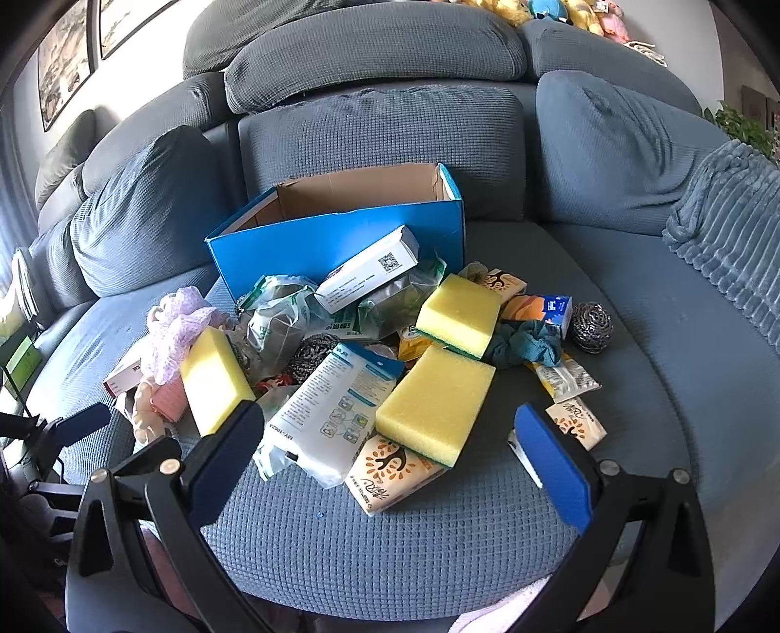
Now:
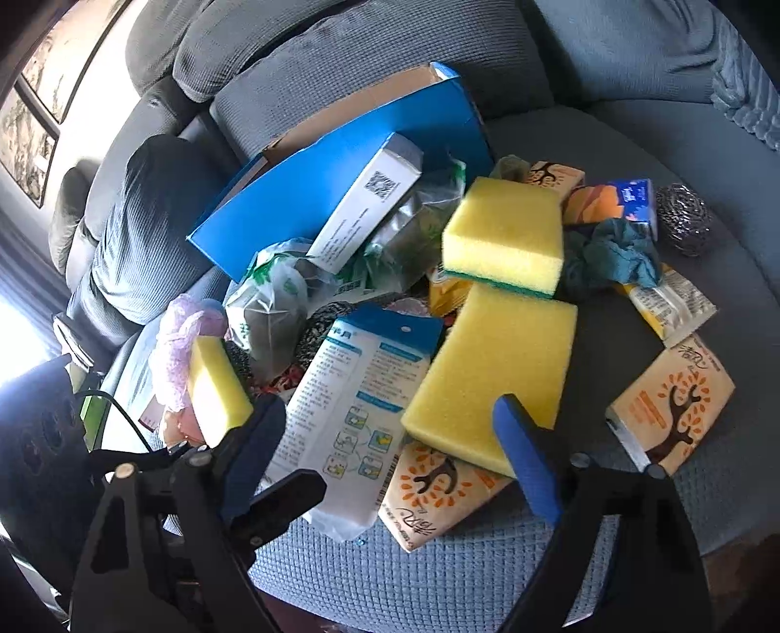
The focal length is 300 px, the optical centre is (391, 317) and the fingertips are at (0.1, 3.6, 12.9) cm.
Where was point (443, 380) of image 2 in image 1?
[406, 393]
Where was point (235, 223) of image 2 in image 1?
[254, 246]
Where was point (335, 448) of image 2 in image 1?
[330, 418]
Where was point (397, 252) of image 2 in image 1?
[383, 311]
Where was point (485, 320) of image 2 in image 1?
[435, 365]
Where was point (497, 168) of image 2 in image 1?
[464, 270]
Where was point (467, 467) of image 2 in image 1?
[413, 454]
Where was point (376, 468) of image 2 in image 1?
[355, 436]
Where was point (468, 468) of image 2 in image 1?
[414, 455]
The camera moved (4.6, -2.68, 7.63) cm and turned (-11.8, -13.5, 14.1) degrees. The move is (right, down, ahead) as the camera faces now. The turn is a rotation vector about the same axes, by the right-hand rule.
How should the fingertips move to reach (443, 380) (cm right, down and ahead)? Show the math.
In image 1: (406, 393)
Lens distortion: small
Corrected for the turn = (406, 393) rotated by (11.8, 13.5, -14.1) degrees = (488, 317)
Parallax in y = 317 - 380 = -63 px
Pixels from centre = 317 - 317 = 0 px
Depth = (focal length * move down - pixels from centre * move ahead) / parallax = (300 * (-2.68) - 0 * 7.63) / (-63) = (-804 - 0) / (-63) = -804 / (-63) = 12.8 cm
Right of the camera = (x - centre x) * depth / focal length = (443 - 391) * 12.8 / 300 = 2.2 cm
Down from the camera = (y - centre y) * depth / focal length = (380 - 317) * 12.8 / 300 = 2.7 cm
From the fingertips = (right, down, depth) - fingertips = (2.2, 2.7, 12.8) - (0.1, 3.6, 12.9) = (2.1, -0.9, -0.1) cm
Between the fingers? maybe
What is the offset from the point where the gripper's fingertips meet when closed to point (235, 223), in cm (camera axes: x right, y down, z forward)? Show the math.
In image 1: (254, 246)
Lens distortion: too large to triangulate
Depth by eye ≈ 25.5 cm
Right of the camera ≈ -15.4 cm
Down from the camera ≈ -9.3 cm
From the fingertips = (right, down, depth) - fingertips = (-15.4, -9.3, 25.5) - (0.1, 3.6, 12.9) = (-15.5, -12.9, 12.6) cm
Between the fingers? no
